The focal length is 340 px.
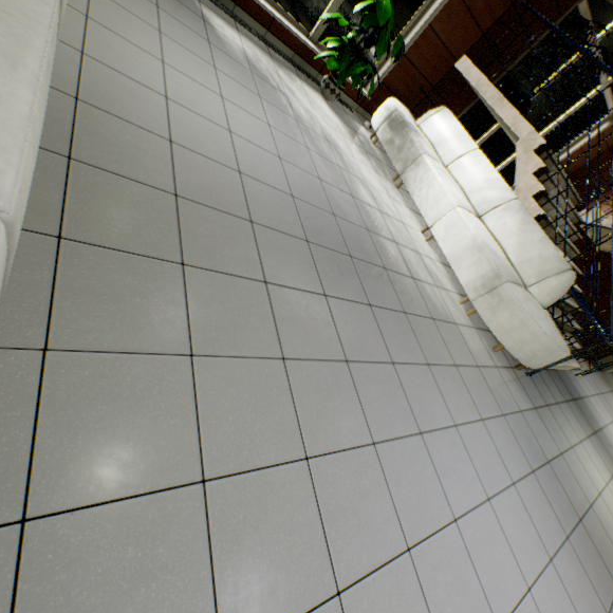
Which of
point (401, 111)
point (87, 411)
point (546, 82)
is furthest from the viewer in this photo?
point (546, 82)

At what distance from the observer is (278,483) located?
1.43m

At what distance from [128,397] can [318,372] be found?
982 mm

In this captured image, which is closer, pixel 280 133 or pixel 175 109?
pixel 175 109

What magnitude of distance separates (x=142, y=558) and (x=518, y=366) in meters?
4.41

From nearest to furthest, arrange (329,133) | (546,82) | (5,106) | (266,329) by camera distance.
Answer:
(5,106)
(266,329)
(329,133)
(546,82)

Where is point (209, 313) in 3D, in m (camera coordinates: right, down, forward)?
(-0.47, 0.03, 1.67)

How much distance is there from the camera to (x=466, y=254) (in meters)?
4.06

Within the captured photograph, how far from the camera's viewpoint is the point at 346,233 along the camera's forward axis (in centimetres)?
311

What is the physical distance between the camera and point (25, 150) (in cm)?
85

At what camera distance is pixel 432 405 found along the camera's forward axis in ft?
8.19

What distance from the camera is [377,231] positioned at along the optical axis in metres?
3.63

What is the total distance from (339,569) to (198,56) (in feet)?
12.9

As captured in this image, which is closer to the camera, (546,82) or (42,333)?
(42,333)

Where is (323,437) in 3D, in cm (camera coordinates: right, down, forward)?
(9, 65, 171)

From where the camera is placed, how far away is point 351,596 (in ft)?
4.50

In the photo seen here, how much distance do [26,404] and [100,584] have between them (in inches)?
21.9

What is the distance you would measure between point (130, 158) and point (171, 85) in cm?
108

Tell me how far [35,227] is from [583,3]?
28.4 ft

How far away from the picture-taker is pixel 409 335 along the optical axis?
2841 millimetres

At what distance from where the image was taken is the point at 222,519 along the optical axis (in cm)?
123

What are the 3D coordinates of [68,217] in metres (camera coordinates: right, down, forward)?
(-1.01, -0.38, 1.47)

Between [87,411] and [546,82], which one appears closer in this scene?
[87,411]
